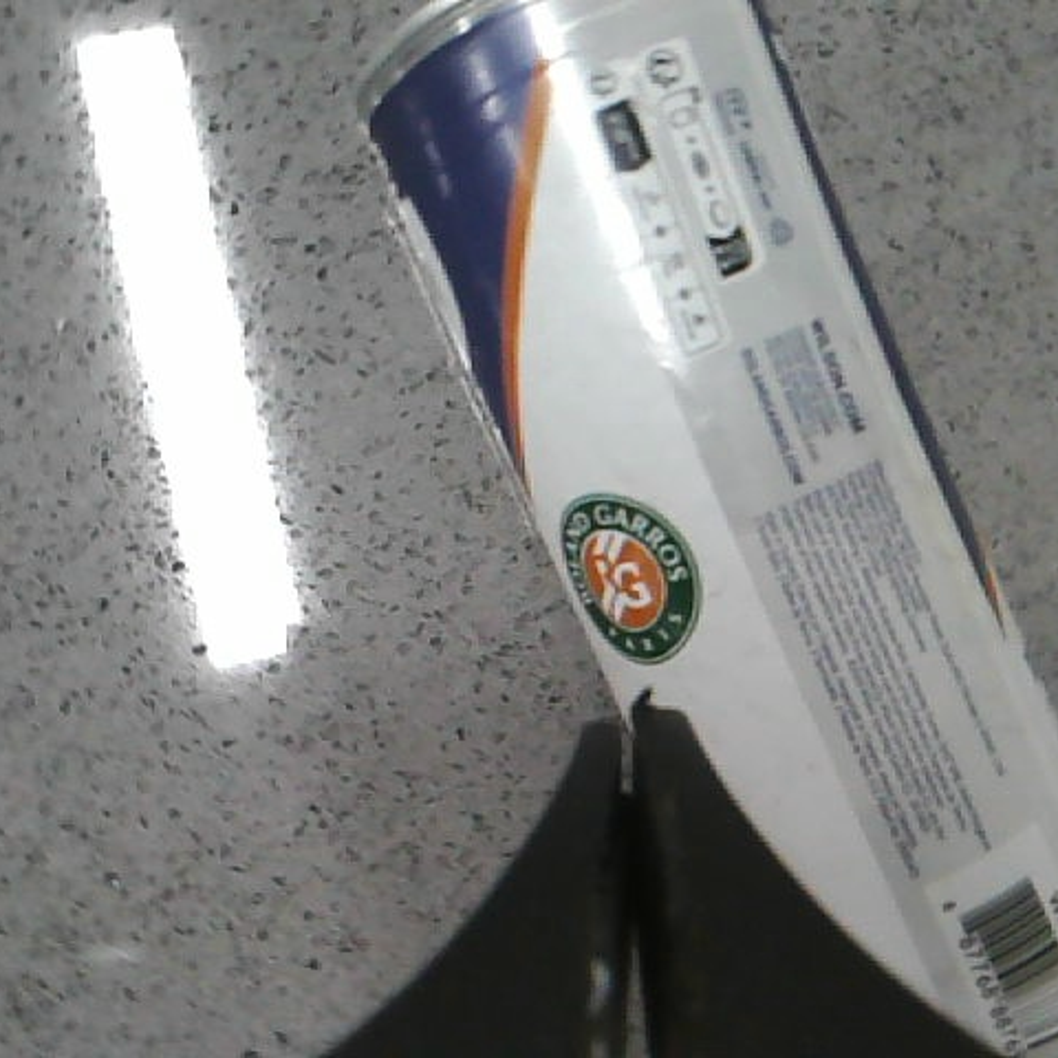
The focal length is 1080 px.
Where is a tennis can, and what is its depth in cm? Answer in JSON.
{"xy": [613, 208], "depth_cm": 12.6}
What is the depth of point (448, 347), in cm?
23.7
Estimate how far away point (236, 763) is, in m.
0.232
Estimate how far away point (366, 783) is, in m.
0.237
